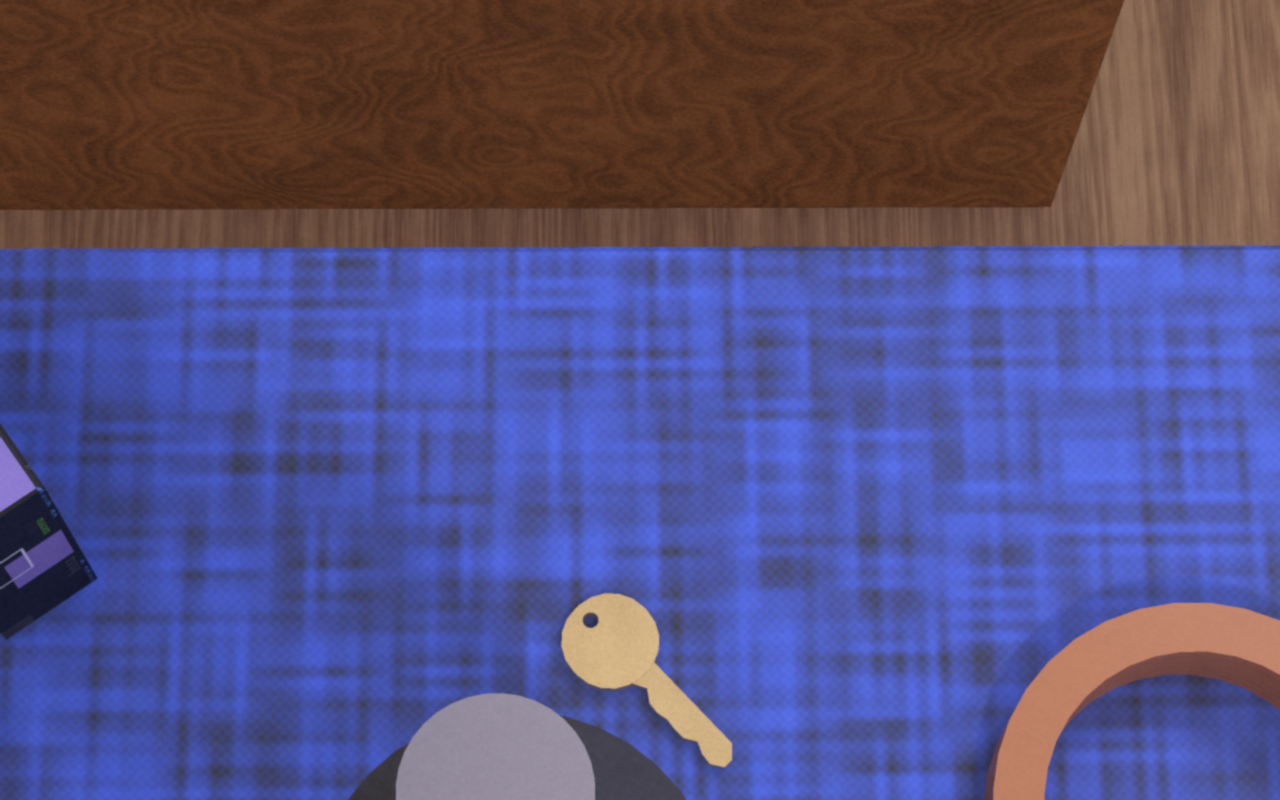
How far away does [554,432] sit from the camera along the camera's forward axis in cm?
81.7

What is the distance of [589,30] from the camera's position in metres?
1.553

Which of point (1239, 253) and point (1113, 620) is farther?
point (1239, 253)

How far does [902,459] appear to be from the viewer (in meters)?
0.816

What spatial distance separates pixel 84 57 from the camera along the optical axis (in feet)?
5.180

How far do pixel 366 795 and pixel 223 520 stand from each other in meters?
0.229

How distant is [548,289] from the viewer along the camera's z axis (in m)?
0.829

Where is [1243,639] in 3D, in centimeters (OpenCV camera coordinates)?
(14.6, 5.8, 77.7)

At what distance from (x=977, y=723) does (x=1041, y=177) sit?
971 mm

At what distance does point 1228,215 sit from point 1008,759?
3.455ft

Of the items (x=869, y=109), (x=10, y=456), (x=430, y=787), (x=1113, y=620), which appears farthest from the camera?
(x=869, y=109)

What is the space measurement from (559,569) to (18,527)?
0.461 ft

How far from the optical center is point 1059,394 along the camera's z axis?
2.696 ft

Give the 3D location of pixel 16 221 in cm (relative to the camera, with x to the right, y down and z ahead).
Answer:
(-34.2, -9.8, 176.9)

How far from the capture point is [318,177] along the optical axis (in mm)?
1729

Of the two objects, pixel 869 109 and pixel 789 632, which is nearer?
pixel 789 632

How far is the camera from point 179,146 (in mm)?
1687

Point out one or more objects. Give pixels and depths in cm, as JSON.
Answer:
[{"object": "key", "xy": [631, 664], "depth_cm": 79.5}]
